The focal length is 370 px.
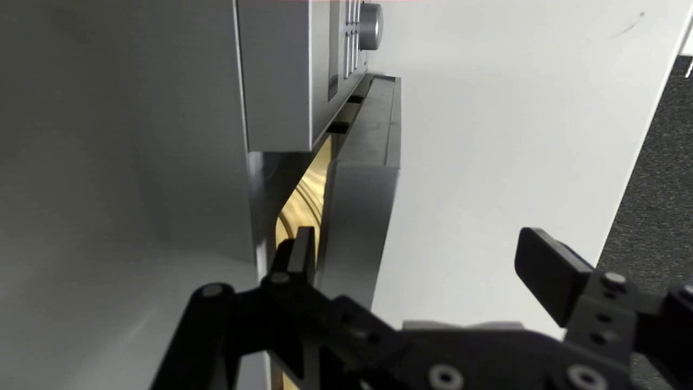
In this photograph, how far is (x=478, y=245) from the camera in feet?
1.389

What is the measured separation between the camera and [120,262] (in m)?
0.167

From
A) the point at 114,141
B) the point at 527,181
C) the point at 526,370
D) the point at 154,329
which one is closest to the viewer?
the point at 526,370

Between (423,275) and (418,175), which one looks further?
(423,275)

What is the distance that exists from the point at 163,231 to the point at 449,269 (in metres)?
0.360

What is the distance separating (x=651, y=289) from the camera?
1427 mm

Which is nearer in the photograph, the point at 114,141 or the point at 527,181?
the point at 114,141

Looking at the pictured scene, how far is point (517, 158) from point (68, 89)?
368mm

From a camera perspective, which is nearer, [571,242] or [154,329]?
[154,329]

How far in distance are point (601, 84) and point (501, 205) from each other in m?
0.143

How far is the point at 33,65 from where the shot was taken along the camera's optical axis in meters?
0.132

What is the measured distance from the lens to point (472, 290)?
0.451 m

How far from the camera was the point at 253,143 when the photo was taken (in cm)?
13.3

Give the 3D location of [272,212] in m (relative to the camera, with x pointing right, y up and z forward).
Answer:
(-0.033, -0.009, 0.180)

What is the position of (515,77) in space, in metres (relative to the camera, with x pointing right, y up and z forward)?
(0.162, 0.108, 0.343)

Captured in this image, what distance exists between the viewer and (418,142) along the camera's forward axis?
0.382m

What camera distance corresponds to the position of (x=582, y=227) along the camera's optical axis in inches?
15.61

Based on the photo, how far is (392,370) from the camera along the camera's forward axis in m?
0.073

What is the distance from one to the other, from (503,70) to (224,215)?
11.93 inches

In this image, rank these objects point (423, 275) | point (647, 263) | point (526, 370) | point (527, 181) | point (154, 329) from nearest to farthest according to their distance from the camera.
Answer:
point (526, 370), point (154, 329), point (527, 181), point (423, 275), point (647, 263)

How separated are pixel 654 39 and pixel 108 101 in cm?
40.7

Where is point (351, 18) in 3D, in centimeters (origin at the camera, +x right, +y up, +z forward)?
(0.6, 9.5, 20.1)

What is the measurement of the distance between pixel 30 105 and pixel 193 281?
0.092 metres
